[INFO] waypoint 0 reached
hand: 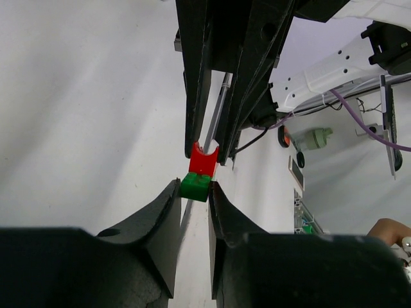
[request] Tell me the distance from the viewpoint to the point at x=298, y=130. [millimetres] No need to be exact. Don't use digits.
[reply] one thousand eighty-five millimetres
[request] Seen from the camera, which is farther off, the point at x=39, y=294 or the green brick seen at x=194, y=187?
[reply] the green brick seen at x=194, y=187
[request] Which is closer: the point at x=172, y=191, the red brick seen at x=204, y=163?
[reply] the point at x=172, y=191
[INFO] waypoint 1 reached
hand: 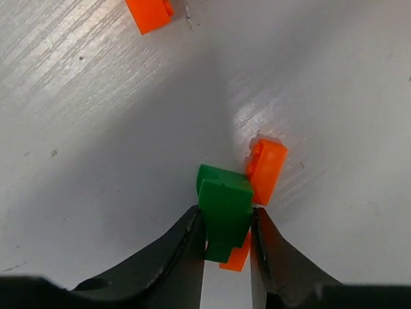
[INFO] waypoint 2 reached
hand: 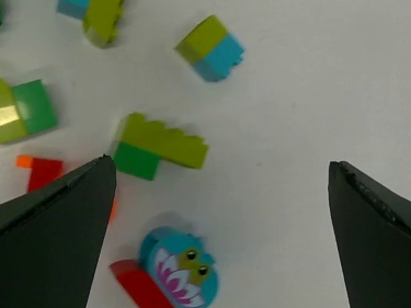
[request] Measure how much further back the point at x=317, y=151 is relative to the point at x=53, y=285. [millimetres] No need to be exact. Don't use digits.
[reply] two hundred eighty-six millimetres
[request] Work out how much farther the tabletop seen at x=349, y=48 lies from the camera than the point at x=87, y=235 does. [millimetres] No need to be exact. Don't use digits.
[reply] two hundred seventy-five millimetres
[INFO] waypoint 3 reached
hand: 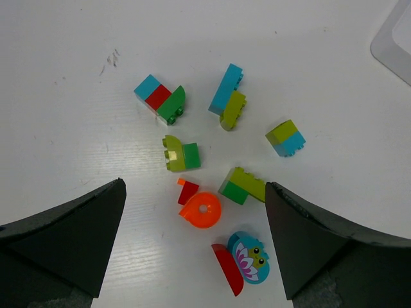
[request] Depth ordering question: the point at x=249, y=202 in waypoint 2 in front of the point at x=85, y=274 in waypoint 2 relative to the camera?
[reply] no
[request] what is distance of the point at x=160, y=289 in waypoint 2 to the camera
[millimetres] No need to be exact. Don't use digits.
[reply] three hundred twelve millimetres
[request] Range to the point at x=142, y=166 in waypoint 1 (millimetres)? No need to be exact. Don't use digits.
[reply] one hundred forty-four millimetres
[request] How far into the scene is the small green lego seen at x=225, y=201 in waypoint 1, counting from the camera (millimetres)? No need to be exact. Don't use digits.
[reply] one hundred thirty-five millimetres
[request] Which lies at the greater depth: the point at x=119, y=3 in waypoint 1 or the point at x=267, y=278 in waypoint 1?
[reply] the point at x=119, y=3 in waypoint 1
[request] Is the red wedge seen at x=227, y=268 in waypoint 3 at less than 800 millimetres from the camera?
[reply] yes
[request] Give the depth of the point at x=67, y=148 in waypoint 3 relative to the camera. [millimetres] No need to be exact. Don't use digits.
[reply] three hundred thirty-six millimetres
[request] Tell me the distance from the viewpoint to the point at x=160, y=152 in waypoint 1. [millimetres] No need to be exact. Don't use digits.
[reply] one hundred forty-two millimetres
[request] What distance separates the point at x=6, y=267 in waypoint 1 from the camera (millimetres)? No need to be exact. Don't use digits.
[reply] one hundred fifty-four millimetres
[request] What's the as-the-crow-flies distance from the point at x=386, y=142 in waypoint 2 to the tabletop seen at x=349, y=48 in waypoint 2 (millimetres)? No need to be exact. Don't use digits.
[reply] one hundred three millimetres
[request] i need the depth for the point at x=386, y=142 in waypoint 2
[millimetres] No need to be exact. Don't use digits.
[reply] four hundred twenty-five millimetres
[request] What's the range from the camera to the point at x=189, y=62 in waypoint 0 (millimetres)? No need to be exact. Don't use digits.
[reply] one hundred thirty-nine millimetres
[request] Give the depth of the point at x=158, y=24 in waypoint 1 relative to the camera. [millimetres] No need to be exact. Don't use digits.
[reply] one hundred thirteen millimetres
